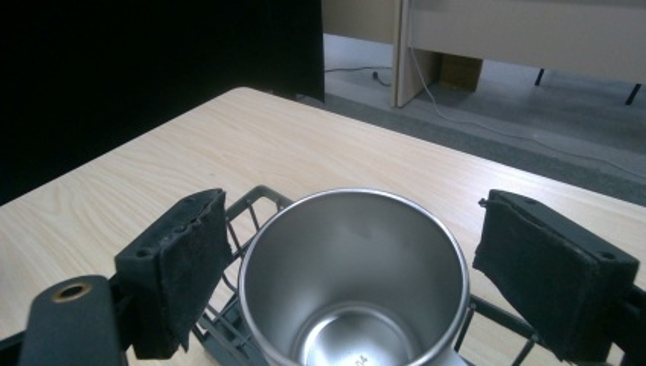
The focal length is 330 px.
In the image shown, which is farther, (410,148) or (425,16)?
(425,16)

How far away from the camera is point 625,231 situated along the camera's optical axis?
0.307m

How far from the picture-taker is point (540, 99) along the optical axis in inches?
69.93

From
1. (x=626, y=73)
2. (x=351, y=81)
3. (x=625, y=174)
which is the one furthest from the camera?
(x=351, y=81)

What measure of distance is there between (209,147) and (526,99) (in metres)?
1.868

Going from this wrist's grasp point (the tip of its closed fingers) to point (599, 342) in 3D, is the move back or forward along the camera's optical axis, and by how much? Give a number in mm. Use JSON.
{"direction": "back", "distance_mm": 46}

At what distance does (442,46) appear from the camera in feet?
4.919

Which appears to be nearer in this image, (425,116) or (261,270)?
(261,270)

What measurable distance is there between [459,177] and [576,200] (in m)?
0.116

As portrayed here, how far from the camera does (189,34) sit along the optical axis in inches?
37.70

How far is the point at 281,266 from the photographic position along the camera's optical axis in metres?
0.153

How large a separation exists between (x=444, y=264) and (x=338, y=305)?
2.48 inches

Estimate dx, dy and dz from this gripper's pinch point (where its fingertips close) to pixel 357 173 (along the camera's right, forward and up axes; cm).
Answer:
(3.4, 29.4, 1.8)

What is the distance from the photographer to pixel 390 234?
0.161 meters

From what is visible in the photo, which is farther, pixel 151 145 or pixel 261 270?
pixel 151 145

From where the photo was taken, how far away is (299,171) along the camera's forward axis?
41.6 cm

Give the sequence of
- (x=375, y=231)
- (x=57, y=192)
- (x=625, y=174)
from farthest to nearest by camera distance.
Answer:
1. (x=625, y=174)
2. (x=57, y=192)
3. (x=375, y=231)

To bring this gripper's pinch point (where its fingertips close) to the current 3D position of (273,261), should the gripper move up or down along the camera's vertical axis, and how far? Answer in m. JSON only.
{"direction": "down", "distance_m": 0.029}

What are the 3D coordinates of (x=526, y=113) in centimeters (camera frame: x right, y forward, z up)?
(104.4, 168.4, 35.3)

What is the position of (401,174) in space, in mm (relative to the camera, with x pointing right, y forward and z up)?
(94, 397, 10)

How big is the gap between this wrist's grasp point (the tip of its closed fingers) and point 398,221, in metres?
0.053

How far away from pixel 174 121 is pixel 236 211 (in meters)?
0.390

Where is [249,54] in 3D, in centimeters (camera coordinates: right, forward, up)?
(-25.6, 115.5, 44.9)

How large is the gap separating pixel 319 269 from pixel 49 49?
2.873ft

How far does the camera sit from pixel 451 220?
33.6 centimetres

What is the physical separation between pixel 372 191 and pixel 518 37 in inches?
58.42

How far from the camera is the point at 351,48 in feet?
8.379
